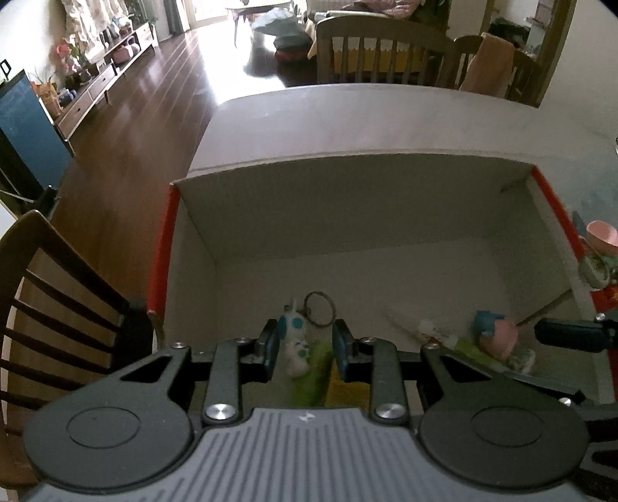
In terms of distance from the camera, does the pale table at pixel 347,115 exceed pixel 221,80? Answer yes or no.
no
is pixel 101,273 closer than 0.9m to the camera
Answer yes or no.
no
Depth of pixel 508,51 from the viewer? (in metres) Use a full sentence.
Along the camera's viewing axis, pixel 508,51 is 0.651m out.
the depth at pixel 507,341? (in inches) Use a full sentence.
Along the camera's viewing axis, pixel 507,341 is 7.2in out.
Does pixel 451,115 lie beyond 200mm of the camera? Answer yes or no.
yes
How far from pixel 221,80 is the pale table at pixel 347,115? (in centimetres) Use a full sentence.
A straight line from the pale table at pixel 347,115 to pixel 221,80 would be 216.9cm long.
